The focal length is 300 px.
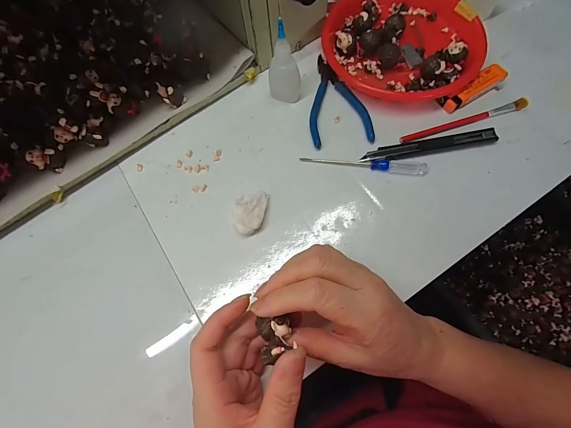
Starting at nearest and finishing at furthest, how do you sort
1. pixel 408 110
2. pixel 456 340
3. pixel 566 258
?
1. pixel 456 340
2. pixel 408 110
3. pixel 566 258

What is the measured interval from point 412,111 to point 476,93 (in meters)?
0.066

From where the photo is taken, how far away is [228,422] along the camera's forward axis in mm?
183

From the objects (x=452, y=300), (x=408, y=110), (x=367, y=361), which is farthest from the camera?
(x=452, y=300)

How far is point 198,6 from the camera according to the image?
36.5cm

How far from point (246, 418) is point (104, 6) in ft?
1.502

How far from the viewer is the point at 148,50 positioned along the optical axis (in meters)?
0.335

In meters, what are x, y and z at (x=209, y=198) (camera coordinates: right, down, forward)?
(-0.079, -0.016, 0.312)

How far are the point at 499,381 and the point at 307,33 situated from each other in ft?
1.292

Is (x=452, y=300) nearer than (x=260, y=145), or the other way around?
(x=260, y=145)

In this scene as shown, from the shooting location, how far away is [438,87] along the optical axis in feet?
1.069

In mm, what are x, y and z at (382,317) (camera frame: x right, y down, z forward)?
(62, 65, 192)

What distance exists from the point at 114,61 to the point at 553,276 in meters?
0.926

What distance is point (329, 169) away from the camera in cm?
31.4

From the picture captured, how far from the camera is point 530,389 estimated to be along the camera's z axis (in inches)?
9.19

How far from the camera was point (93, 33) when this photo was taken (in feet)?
1.178

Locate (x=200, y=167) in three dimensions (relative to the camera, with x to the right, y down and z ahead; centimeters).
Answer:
(-9.0, -5.0, 32.2)

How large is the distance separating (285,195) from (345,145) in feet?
0.282

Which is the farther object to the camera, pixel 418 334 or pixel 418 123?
pixel 418 123

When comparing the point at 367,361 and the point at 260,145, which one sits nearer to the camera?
the point at 367,361

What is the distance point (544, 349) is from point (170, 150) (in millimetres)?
831

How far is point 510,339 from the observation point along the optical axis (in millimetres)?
661

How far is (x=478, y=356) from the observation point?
9.28 inches
